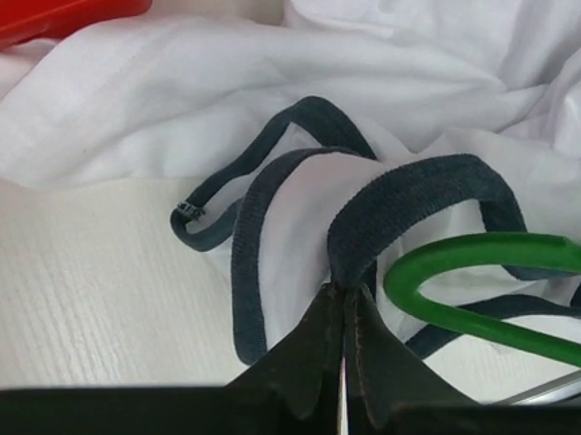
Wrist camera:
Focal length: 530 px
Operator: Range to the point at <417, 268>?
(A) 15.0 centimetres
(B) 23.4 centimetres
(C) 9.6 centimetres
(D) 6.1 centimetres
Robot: (A)
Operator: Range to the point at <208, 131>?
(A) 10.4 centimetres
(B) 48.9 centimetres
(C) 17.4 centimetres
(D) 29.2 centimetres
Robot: (D)
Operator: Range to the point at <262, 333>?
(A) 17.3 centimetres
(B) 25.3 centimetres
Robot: (A)
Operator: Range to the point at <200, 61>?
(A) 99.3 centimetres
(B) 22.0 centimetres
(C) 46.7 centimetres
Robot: (B)
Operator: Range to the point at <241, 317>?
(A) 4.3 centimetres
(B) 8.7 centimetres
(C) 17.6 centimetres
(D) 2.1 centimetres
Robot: (C)
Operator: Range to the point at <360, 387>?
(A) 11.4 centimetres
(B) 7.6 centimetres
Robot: (B)
